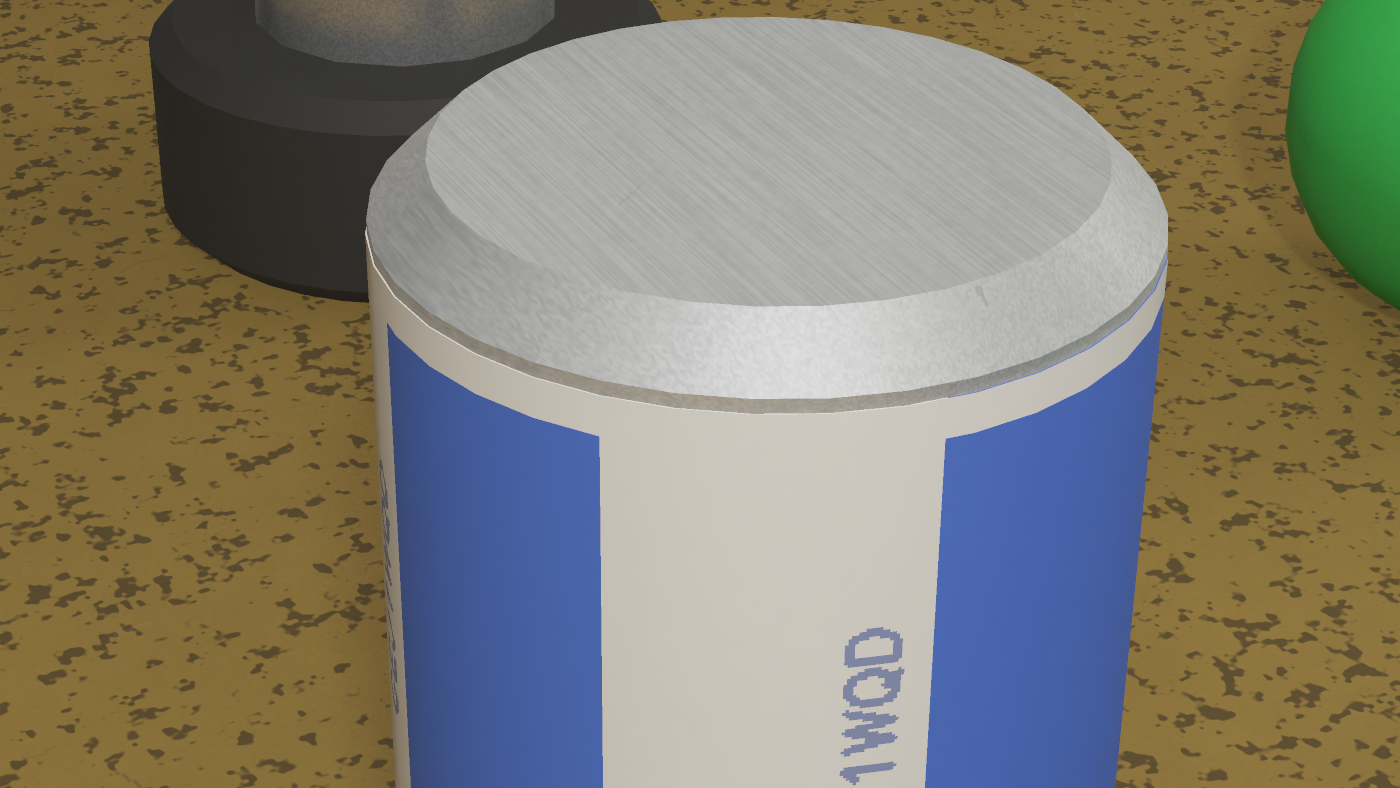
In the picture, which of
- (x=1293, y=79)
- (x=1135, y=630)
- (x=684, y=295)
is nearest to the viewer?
(x=684, y=295)

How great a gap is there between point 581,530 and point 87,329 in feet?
0.940

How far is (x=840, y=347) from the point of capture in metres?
0.169

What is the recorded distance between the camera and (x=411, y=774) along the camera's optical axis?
0.201 m

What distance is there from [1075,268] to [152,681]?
0.215 m

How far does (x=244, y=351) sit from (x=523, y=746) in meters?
0.263

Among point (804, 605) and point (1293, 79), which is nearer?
point (804, 605)

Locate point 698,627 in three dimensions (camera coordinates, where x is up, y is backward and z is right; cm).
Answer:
(-1.4, -17.6, 0.0)

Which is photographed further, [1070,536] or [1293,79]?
[1293,79]

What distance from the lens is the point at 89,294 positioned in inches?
18.01

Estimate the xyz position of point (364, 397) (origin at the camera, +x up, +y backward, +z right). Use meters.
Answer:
(-0.001, -0.430, -0.050)

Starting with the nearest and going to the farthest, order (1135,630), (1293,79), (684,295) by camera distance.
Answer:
(684,295)
(1135,630)
(1293,79)

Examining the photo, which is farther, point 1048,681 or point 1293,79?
point 1293,79

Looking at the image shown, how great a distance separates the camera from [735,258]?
17.5 cm

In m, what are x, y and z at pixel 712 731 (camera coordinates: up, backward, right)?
(-0.021, -0.180, 0.001)

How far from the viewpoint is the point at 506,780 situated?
189 millimetres

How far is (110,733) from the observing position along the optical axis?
35.6cm

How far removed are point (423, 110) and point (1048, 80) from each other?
145mm

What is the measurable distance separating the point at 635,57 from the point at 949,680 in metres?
0.051

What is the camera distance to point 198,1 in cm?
47.3

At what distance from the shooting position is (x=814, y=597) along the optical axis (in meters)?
0.175

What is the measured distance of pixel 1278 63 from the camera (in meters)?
0.543
